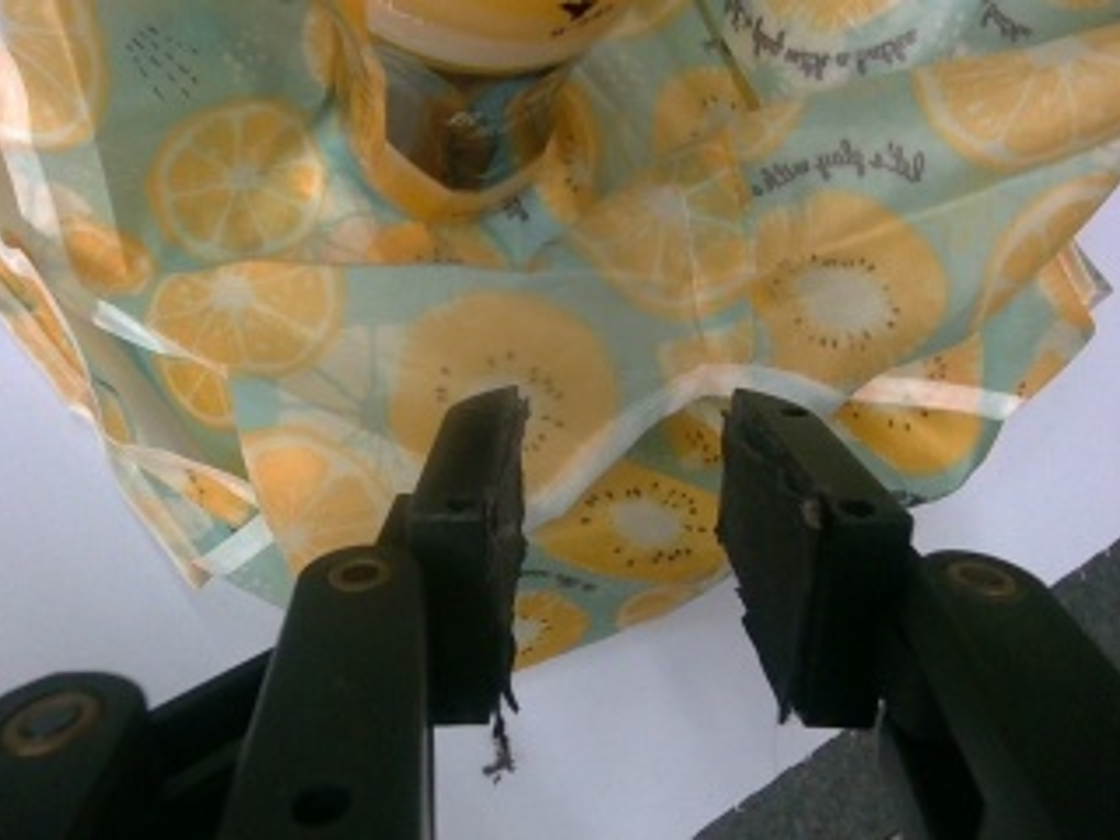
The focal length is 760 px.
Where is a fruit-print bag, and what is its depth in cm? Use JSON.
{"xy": [810, 187], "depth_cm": 16.6}
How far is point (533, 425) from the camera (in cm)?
16.4
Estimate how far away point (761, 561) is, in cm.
9.3
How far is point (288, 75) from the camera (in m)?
0.20
